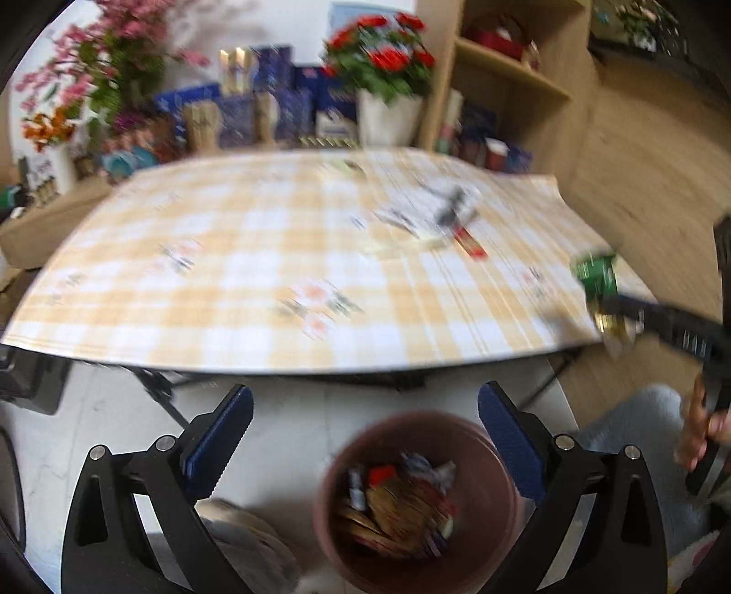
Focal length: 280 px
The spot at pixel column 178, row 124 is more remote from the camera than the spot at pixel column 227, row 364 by 424 mm.
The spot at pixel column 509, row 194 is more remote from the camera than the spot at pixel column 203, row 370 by 385 mm.
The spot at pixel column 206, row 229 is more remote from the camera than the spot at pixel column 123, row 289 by 90 mm.
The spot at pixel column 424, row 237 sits 338 mm from the camera.
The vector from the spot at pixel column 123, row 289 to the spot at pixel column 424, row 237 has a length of 361 mm.
